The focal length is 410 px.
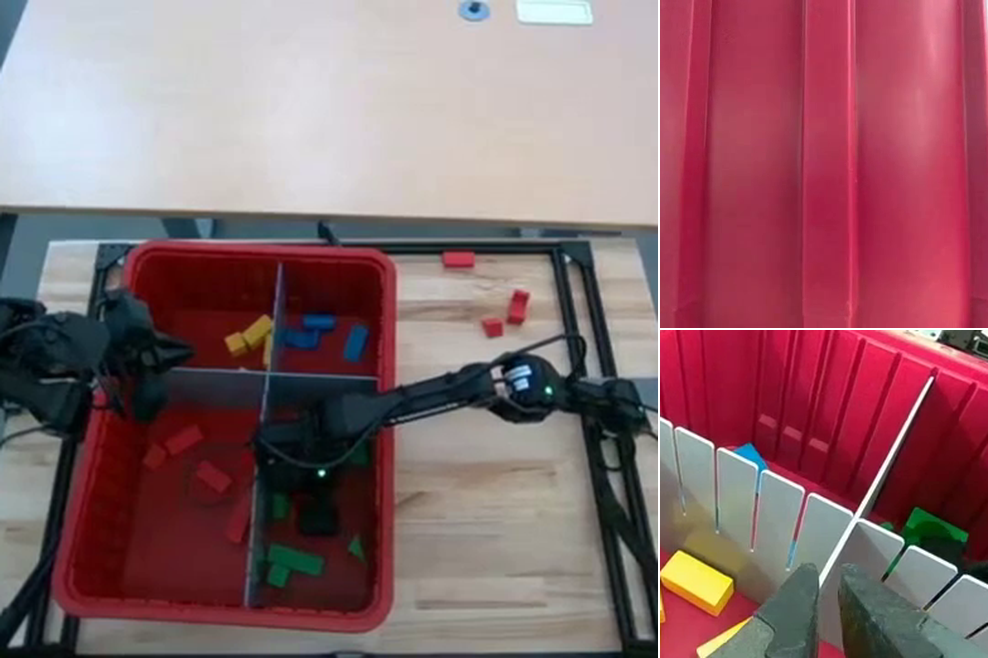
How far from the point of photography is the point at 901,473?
16.36 inches

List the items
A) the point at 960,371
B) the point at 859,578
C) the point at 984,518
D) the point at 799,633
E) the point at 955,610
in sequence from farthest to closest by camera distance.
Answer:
the point at 984,518 → the point at 960,371 → the point at 955,610 → the point at 859,578 → the point at 799,633

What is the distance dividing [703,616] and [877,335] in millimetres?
281

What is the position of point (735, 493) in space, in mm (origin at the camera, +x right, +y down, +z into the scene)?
(-59, 0, 266)

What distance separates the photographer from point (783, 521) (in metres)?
0.26

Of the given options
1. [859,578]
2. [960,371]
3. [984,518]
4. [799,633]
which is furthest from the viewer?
[984,518]

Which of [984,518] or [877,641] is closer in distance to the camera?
[877,641]

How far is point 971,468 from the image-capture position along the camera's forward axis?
378 mm

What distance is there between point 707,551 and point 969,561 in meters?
0.28

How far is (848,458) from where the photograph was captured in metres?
0.43

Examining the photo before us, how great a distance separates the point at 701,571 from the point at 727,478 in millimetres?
127

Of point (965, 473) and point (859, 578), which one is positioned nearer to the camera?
point (859, 578)

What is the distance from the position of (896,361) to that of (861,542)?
0.17 metres

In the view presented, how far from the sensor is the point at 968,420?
34.9 cm

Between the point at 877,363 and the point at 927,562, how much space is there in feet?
0.62

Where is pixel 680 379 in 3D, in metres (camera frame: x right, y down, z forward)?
(-0.123, -0.098, 0.346)

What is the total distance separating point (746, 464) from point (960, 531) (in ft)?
0.85

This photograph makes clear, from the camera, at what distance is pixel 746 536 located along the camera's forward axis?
0.972 ft

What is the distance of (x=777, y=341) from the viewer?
377 mm

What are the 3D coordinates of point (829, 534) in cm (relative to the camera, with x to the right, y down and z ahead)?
(0.3, 2.5, 24.8)

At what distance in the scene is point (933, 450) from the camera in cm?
38.3

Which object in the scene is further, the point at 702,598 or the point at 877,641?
the point at 702,598

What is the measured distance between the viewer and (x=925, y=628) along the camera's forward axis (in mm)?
70
